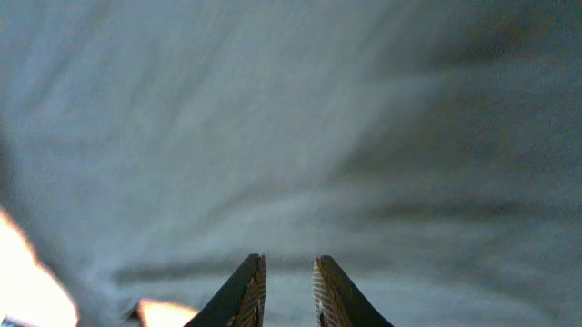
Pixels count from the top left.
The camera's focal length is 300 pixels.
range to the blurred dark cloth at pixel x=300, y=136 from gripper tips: 8.9 cm.
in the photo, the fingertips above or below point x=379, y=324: Above.
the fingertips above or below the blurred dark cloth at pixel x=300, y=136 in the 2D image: Below.
